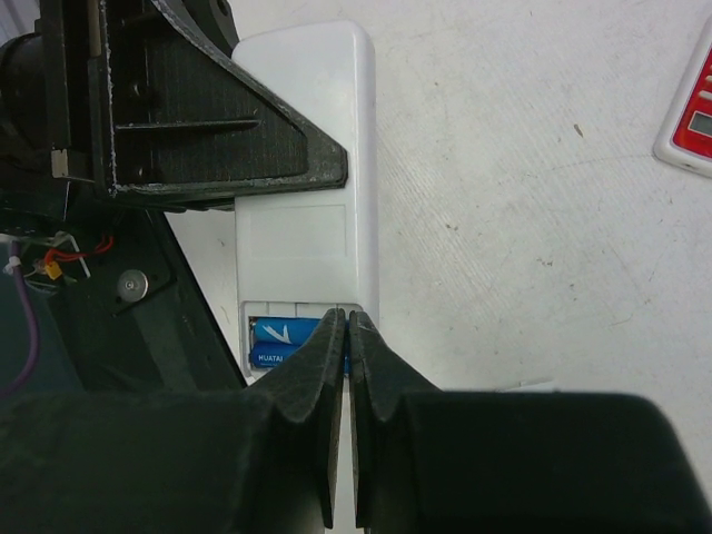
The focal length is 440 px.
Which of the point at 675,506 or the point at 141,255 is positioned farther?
the point at 141,255

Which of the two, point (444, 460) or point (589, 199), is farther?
point (589, 199)

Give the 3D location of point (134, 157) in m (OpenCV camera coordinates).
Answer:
(-0.079, -0.039, 0.156)

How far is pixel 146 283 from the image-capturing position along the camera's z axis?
388 millimetres

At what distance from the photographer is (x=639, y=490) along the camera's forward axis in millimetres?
29

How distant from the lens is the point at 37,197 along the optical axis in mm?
285

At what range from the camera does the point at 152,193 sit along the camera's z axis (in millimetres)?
152

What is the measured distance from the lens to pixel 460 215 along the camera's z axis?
36.3 centimetres

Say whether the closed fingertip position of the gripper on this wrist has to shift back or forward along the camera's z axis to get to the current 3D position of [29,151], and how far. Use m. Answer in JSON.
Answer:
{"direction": "forward", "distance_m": 0.037}

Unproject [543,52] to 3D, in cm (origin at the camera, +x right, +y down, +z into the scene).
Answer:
(16.1, -18.0, 36.7)

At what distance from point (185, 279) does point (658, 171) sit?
0.405 meters

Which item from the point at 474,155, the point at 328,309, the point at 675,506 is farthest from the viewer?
the point at 474,155

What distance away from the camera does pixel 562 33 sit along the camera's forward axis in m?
0.367

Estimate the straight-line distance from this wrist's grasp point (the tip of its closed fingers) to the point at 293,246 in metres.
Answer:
0.033

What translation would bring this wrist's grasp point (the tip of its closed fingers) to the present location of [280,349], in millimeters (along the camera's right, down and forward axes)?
(-24, 12, 12)

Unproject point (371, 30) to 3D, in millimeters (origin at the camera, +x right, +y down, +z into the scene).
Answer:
(16, -211, 391)

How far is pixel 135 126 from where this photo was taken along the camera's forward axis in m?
0.151

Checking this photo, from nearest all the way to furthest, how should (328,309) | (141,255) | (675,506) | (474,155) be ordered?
(675,506) → (328,309) → (474,155) → (141,255)

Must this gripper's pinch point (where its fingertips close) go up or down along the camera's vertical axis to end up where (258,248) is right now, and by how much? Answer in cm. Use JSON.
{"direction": "up", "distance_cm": 2.5}

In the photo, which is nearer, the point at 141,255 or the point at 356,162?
the point at 356,162

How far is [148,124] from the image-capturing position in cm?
16.1

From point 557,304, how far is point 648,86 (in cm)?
19.3

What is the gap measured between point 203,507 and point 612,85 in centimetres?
42.9

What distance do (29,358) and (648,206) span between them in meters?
0.536

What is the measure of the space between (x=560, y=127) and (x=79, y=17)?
33.8 cm

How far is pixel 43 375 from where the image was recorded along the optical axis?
0.399m

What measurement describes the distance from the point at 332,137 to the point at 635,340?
0.307 m
